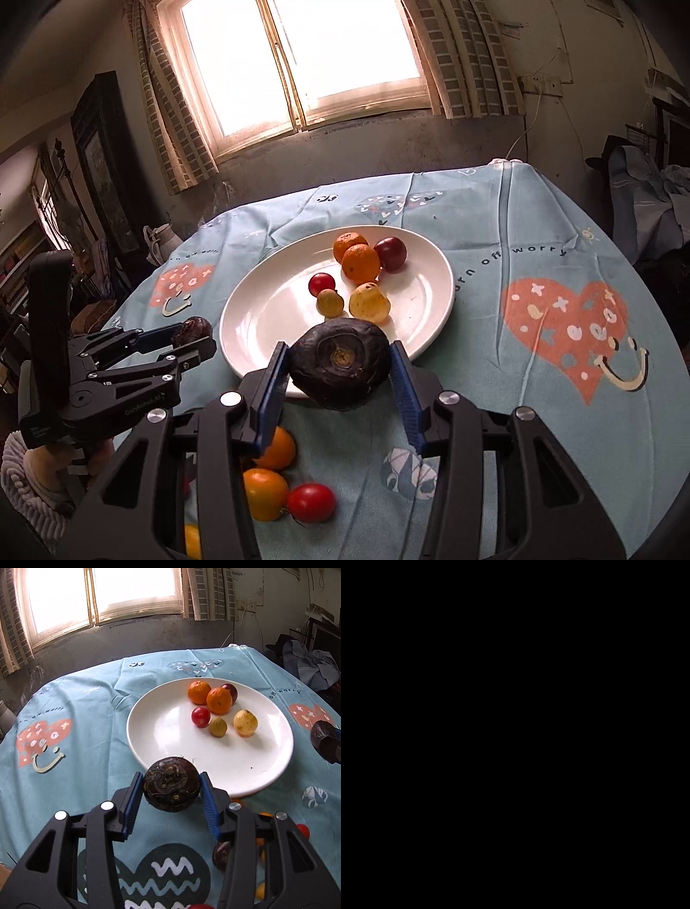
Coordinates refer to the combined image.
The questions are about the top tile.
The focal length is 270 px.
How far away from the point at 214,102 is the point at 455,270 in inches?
55.53

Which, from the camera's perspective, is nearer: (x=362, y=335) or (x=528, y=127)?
(x=362, y=335)

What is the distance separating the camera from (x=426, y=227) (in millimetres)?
346

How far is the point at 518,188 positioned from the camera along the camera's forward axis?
1.205 feet

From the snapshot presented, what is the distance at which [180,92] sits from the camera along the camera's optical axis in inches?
32.07

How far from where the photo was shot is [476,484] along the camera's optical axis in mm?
40

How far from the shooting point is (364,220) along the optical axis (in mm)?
413

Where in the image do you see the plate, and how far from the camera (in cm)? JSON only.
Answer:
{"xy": [267, 319], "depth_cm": 30.3}

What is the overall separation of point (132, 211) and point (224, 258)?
1331 millimetres

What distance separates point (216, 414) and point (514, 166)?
0.625 meters

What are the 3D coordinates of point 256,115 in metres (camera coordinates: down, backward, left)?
(-0.762, -1.003, 0.391)

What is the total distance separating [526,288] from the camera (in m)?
0.217

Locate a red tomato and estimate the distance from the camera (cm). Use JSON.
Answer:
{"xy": [311, 502], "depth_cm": 12.1}

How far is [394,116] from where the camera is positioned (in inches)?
34.23

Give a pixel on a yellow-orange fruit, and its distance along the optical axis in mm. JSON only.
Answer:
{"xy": [265, 494], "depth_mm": 126}

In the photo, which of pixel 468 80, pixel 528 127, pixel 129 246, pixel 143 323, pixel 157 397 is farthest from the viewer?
pixel 129 246

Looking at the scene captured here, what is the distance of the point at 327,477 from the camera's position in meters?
0.150

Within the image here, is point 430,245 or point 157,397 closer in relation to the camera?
point 157,397

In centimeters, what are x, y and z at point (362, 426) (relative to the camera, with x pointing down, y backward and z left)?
(10.9, -17.8, -1.5)

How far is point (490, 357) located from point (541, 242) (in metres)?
0.184
